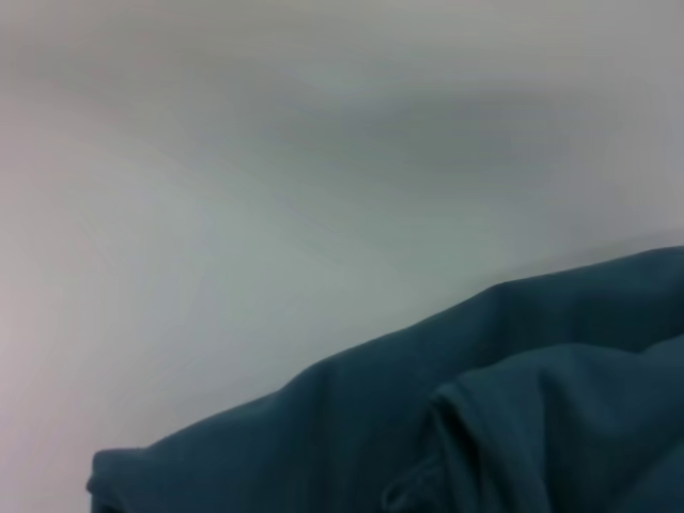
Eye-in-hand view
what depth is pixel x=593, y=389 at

21.1 centimetres

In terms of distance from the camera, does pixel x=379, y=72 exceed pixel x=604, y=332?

yes

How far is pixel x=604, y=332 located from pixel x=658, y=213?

8.0 centimetres

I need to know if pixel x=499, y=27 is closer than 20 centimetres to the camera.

no

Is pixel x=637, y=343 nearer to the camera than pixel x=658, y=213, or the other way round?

pixel x=637, y=343

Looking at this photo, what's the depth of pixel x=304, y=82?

29.1 centimetres

